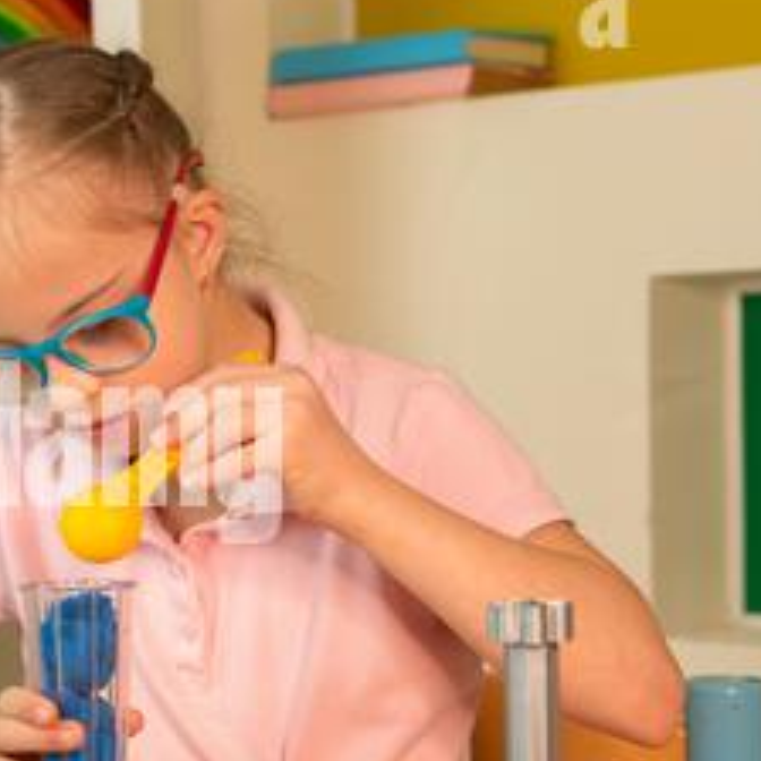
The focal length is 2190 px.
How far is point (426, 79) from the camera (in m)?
2.29
